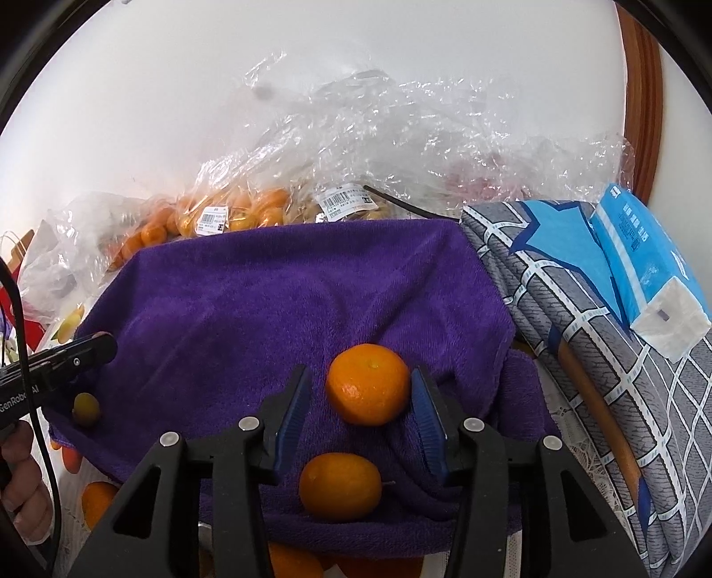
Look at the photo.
**checking depth order, the point at (x=164, y=162) or the point at (x=384, y=170) nearer the camera?**
point at (x=384, y=170)

**Give me the depth of the point at (x=580, y=215). I need it in meters.**
0.205

**Estimate the real-world distance between the point at (x=580, y=215) and the point at (x=562, y=265). I need it in meters.**
0.125

